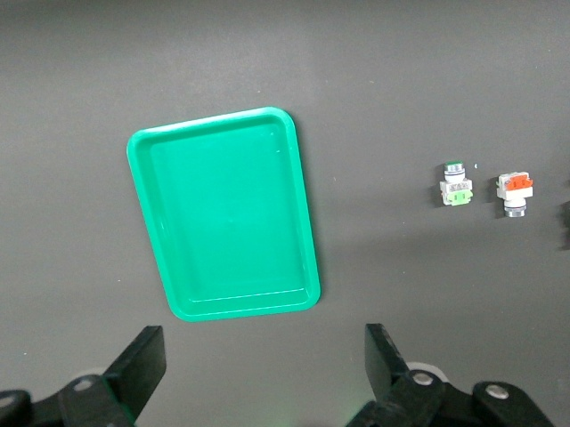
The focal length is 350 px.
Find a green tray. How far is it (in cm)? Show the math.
Location: (220, 189)
Endpoints: (207, 118), (241, 315)
Apparent size = √((241 - 207)² + (315 - 118)²) = 200 px
Real size ≈ 32.9 cm
Depth = focal length · real size / apparent size = 350 · 32.9 / 200 = 57.6 cm
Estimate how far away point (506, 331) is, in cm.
58.9
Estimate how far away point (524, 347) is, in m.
0.59
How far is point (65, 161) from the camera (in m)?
0.57
